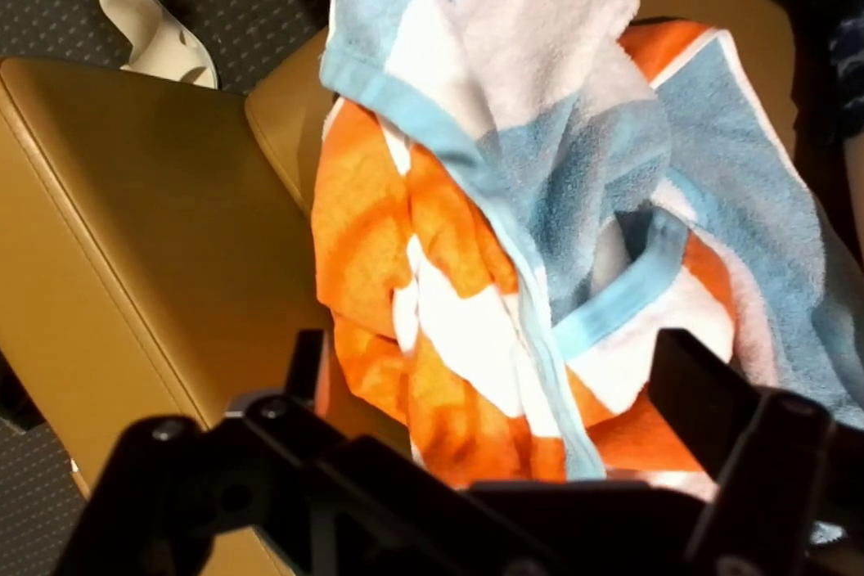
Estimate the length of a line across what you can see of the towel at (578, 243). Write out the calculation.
Real span: about 34.7 cm
Endpoints: (315, 243), (840, 243)
Span in pixels = 840 - 315 = 525 px
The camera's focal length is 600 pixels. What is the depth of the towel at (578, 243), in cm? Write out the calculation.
Depth = focal length * real span / span in pixels = 600 * 34.7 / 525 = 39.7 cm
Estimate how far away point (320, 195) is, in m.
0.387
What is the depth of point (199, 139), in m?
0.451
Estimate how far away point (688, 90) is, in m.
0.406
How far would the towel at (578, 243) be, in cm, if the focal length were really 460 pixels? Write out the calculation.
Depth = focal length * real span / span in pixels = 460 * 34.7 / 525 = 30.4 cm
